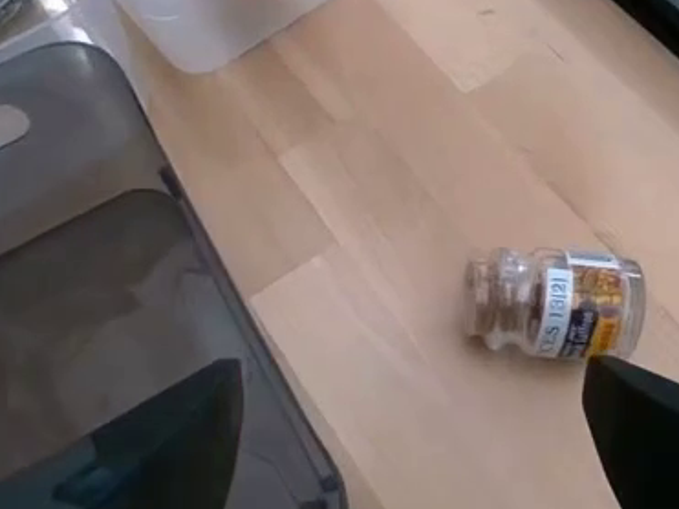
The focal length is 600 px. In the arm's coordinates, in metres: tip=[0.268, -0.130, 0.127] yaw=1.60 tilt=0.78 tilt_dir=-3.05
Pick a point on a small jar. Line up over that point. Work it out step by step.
Small jar: pixel (557, 303)
Going straight down, the gripper lands at: (402, 470)
Error right in the image ≈ 0.056 m
Error up in the image ≈ 0.052 m
Image right, in the arm's axes = (cos(yaw), sin(yaw)) = (cos(1.60), sin(1.60)) = (-0.029, 1.000)
Image up, in the arm's axes = (-sin(yaw), cos(yaw)) = (-1.000, -0.029)
Move = error right × image right + error up × image up = 0.056 × (-0.029, 1.000) + 0.052 × (-1.000, -0.029) = (-0.054, 0.054) m
New position = tip + move = (0.268, -0.130) + (-0.054, 0.054) = (0.214, -0.076) m
Distance to move = √((-0.054)² + 0.054²) = 0.076 m
Lined up before moving (within 0.02 m)? 0.076 ≥ 0.02, so no
